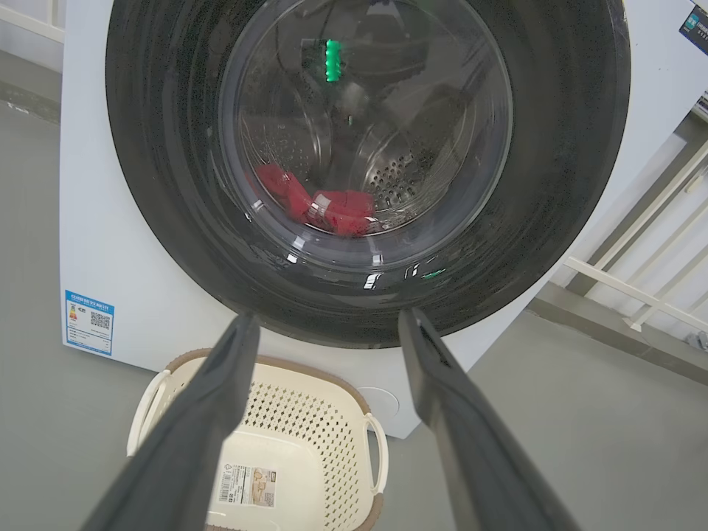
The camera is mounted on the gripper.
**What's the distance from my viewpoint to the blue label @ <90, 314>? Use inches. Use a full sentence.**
The range from the camera to the blue label @ <90, 314> is 19.1 in.

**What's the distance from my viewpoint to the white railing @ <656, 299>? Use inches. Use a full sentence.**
The range from the camera to the white railing @ <656, 299> is 51.8 in.

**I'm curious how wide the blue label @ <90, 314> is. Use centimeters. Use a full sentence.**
The blue label @ <90, 314> is roughly 6.8 cm across.

